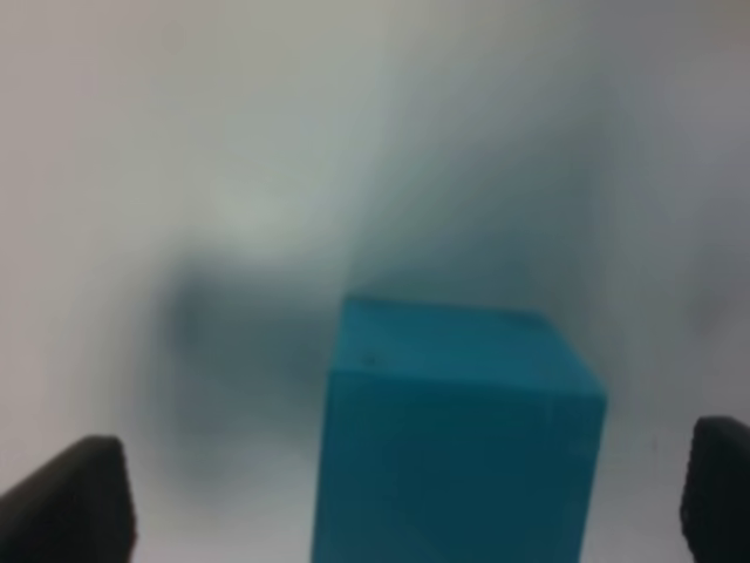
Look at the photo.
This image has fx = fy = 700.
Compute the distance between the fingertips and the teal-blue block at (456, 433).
Around 0.9 in.
